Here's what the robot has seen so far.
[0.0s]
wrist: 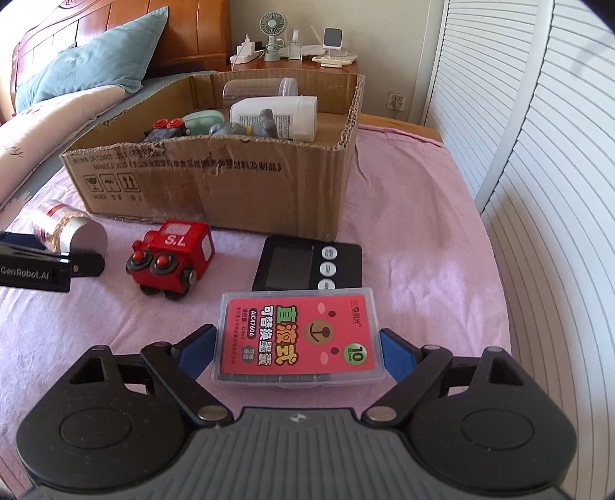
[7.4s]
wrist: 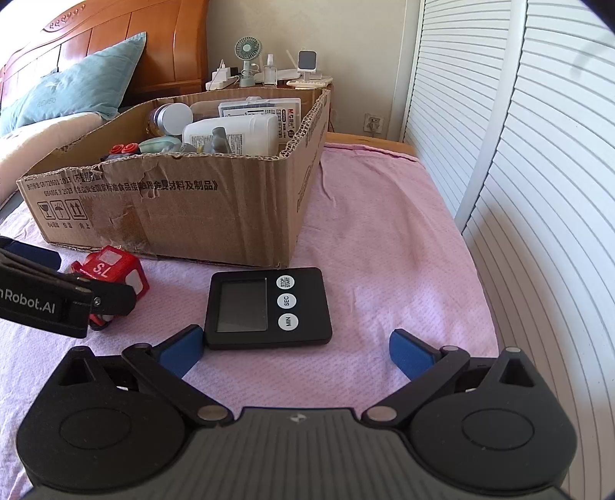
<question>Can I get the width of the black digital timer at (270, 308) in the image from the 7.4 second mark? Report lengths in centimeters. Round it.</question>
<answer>I'd say 7 cm.</answer>
